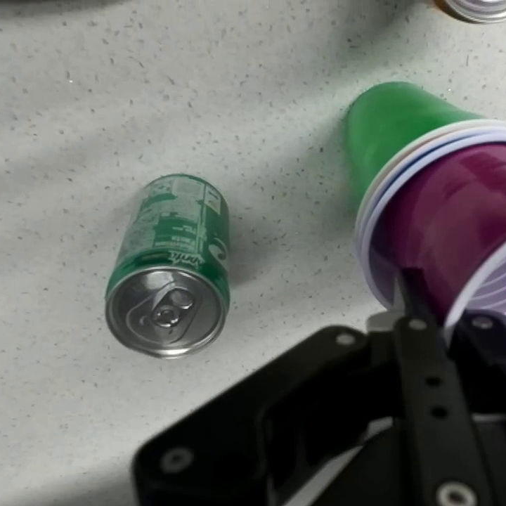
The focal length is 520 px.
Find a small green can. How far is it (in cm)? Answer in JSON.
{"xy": [169, 285], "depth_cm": 23.6}
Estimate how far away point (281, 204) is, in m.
0.338
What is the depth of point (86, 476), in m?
0.463
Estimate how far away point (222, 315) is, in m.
0.250
